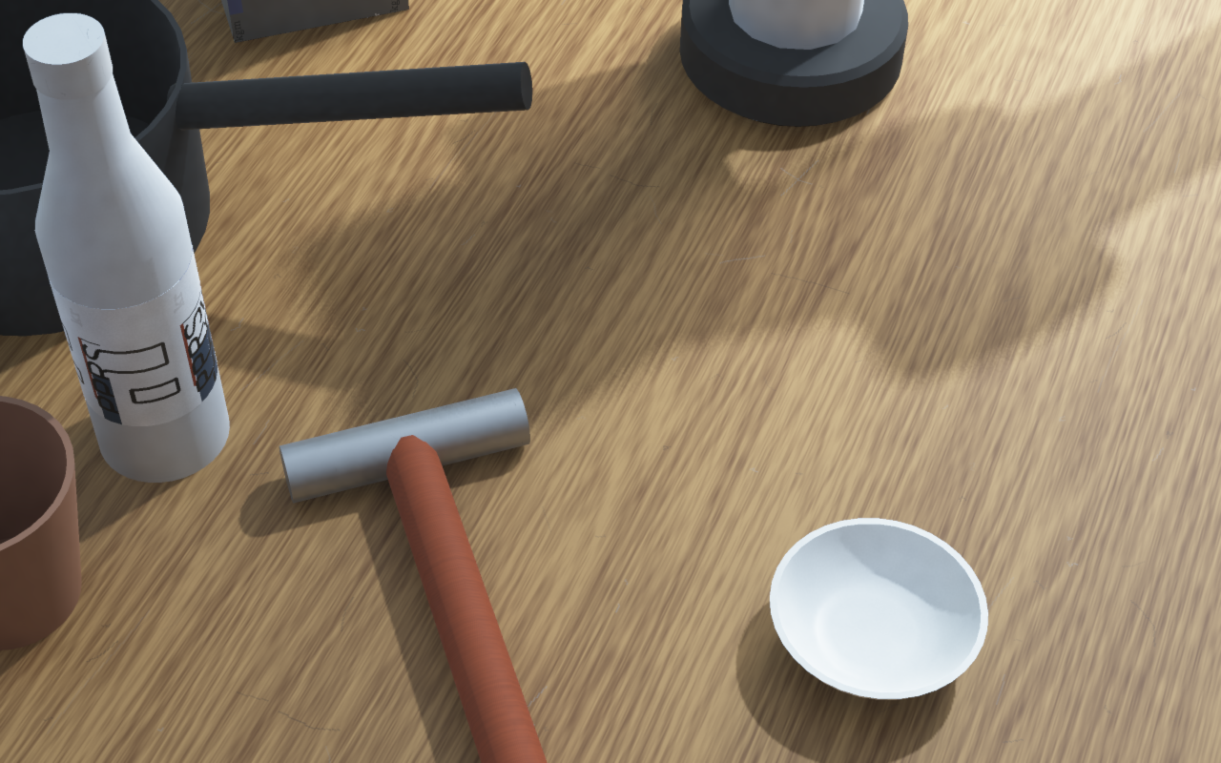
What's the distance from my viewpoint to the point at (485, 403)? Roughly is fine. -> 876 mm
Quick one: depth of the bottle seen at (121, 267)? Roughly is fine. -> 775 mm
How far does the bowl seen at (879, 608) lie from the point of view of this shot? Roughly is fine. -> 832 mm
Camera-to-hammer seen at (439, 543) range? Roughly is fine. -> 826 mm
